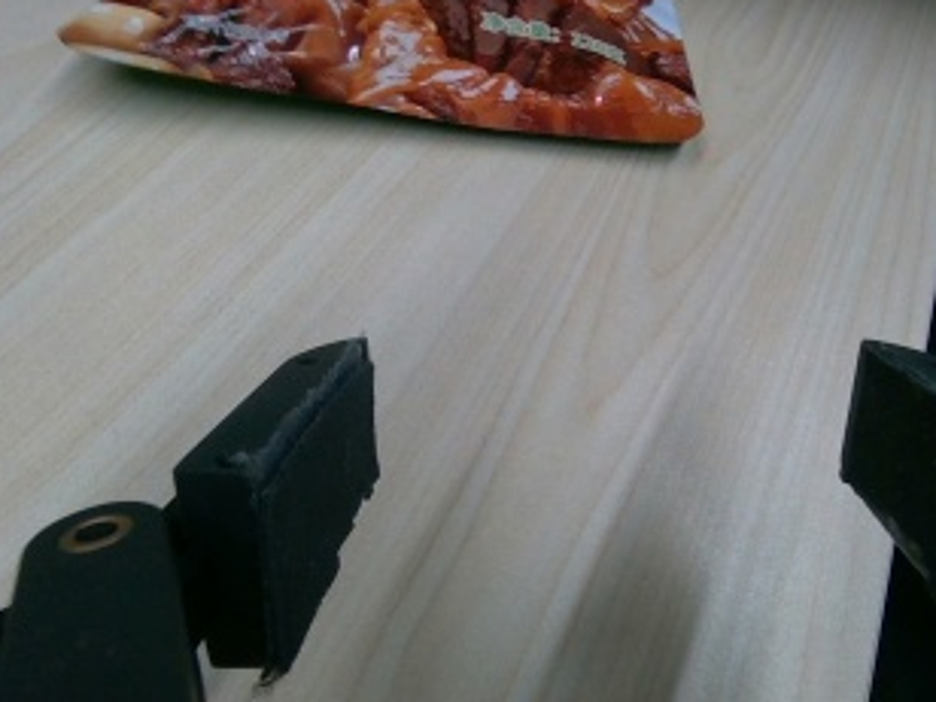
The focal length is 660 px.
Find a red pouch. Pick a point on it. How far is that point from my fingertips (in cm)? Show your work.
Where the fingertips would meet: at (609, 381), depth ≈ 11.4 cm
Red pouch: at (411, 50), depth ≈ 17.6 cm
Ahead = object depth − fingertip depth = 17.6 − 11.4 = 6.2 cm
Right of the fingertips ≈ -4.8 cm
Down from the fingertips ≈ -8.5 cm
Straight-line distance = √(ahead² + right² + down²) = √(6.2² + (-4.8)² + (-8.5)²) = 11.6 cm
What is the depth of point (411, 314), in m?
0.149
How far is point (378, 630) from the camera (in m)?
0.117
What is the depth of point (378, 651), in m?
0.115
